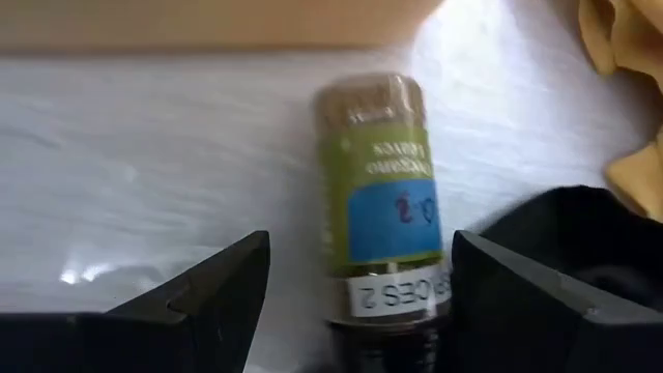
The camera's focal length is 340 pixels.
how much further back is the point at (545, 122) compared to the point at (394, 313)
around 7.2 cm
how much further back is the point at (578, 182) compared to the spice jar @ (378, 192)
around 6.3 cm
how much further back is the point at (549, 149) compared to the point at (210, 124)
around 2.4 cm
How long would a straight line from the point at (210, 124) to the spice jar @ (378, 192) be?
around 8.6 cm
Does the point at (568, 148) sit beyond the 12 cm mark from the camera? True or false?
true
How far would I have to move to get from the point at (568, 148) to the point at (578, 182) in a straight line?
around 1.9 cm
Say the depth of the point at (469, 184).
around 16.5 cm
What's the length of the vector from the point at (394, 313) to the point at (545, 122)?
around 13.9 cm
